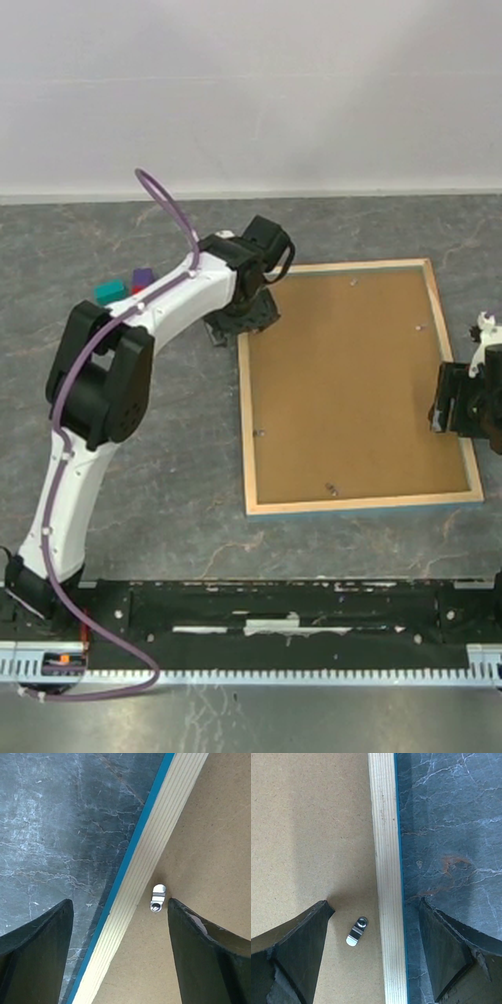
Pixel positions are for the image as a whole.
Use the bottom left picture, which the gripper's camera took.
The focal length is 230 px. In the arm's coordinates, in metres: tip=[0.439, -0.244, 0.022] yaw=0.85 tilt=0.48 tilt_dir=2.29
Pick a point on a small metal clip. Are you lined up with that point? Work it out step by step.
Small metal clip: at (157, 898)
Where the gripper would land: (119, 904)
Gap right in the picture ≈ 0.024 m
Gap up in the picture ≈ 0.003 m
Picture right, in the arm's axes = (cos(yaw), sin(yaw)) = (cos(0.85), sin(0.85)) = (0.660, 0.751)
Picture up, in the arm's axes = (-sin(yaw), cos(yaw)) = (-0.751, 0.660)
Move = gap right × picture right + gap up × picture up = 0.024 × (0.660, 0.751) + 0.003 × (-0.751, 0.660) = (0.014, 0.020) m
Target = tip + move = (0.439, -0.244) + (0.014, 0.020) = (0.453, -0.224) m
Length of the move = √(0.014² + 0.020²) = 0.024 m
Lined up (within 0.02 m)? 0.024 ≥ 0.02, so no
